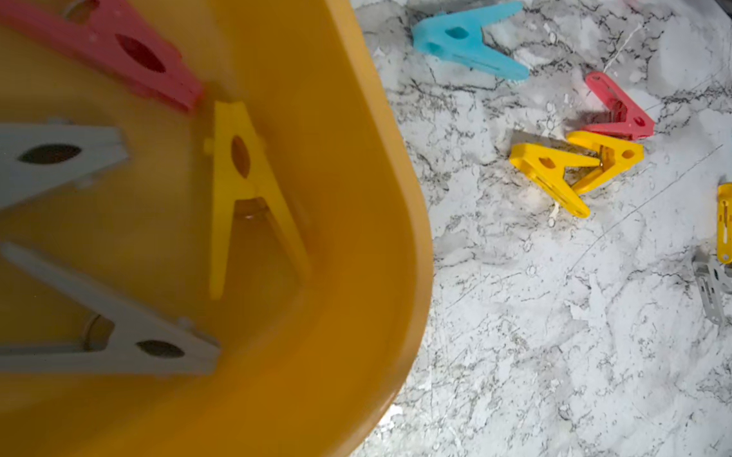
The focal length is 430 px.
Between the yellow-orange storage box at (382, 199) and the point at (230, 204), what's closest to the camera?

yellow-orange storage box at (382, 199)

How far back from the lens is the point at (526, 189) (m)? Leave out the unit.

0.199

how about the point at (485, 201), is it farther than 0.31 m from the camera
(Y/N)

N

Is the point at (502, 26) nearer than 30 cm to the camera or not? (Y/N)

Y

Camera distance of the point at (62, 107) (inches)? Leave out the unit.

5.4

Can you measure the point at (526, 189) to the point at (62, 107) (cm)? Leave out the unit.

16.6

